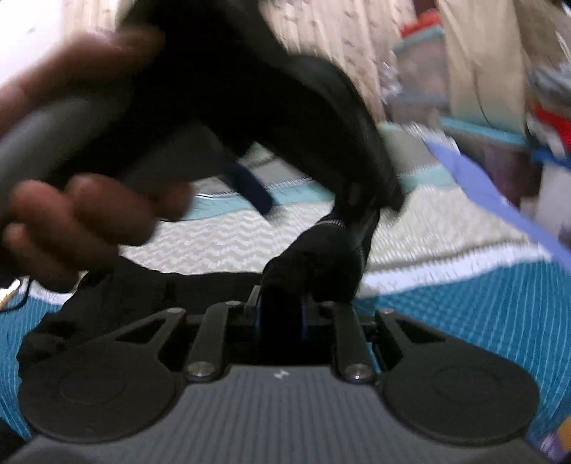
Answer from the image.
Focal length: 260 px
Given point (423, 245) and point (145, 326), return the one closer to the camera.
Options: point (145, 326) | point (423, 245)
point (145, 326)
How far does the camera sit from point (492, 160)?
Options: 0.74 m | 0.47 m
0.47 m
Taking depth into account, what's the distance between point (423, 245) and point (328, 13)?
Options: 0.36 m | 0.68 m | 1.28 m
1.28 m
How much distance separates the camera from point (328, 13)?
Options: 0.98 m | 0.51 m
0.98 m
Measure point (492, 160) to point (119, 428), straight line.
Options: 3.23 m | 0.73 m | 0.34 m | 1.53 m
0.73 m
